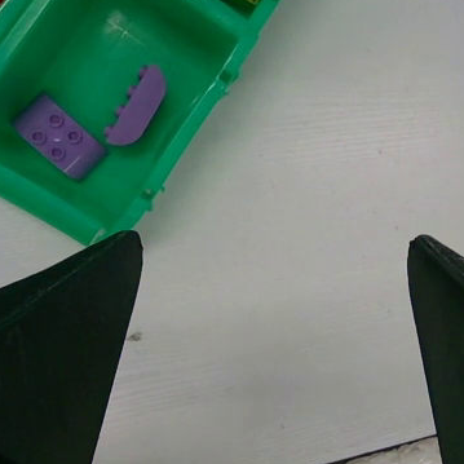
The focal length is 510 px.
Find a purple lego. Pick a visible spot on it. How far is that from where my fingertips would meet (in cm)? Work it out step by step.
Where the fingertips would meet: pixel (271, 244), depth ≈ 14.9 cm
Purple lego: pixel (45, 127), depth ≈ 34.4 cm
Forward = object depth - fingertip depth = 34.4 - 14.9 = 19.5 cm
Right of the fingertips ≈ -16.1 cm
Down from the fingertips ≈ -5.7 cm
Distance = sqrt(forward^2 + right^2 + down^2) = sqrt(19.5^2 + (-16.1)^2 + (-5.7)^2) = 25.9 cm
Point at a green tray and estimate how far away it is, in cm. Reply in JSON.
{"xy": [101, 7], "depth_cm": 36.4}
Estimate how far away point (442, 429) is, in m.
0.115
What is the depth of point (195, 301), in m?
0.398
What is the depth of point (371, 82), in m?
0.437
